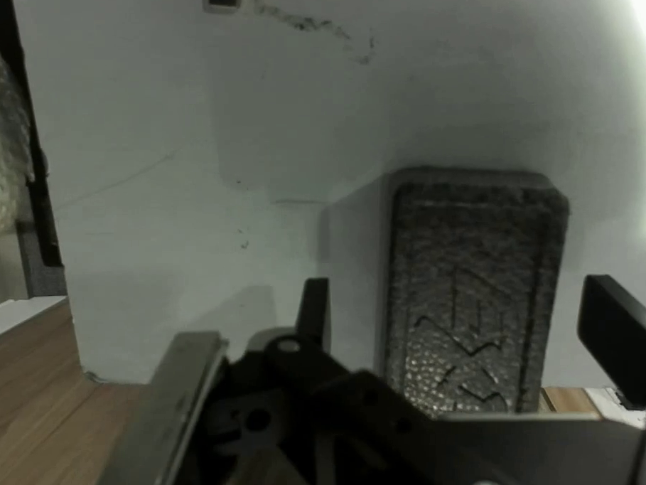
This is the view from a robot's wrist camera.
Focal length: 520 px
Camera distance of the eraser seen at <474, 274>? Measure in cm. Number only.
15.8
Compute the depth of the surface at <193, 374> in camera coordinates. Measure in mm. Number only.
105
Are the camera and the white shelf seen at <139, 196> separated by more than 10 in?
No.
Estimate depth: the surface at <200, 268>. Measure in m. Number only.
0.194
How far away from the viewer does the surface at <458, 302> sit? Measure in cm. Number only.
16.2
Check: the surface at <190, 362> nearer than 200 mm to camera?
Yes.
